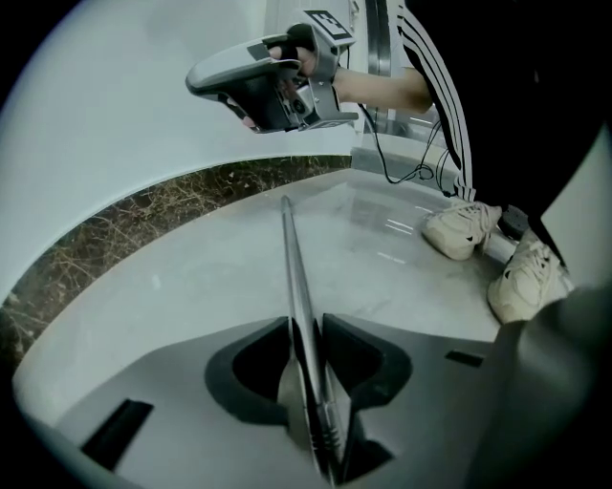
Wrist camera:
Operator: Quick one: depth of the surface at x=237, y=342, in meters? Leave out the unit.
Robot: 0.063
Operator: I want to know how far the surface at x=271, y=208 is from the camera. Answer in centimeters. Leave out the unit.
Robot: 34.1
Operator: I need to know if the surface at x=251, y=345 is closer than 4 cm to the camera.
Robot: No
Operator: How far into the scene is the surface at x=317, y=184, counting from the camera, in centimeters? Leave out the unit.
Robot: 55.8
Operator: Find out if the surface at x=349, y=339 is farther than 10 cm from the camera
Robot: No
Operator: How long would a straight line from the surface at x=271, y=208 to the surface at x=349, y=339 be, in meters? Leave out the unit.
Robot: 0.323
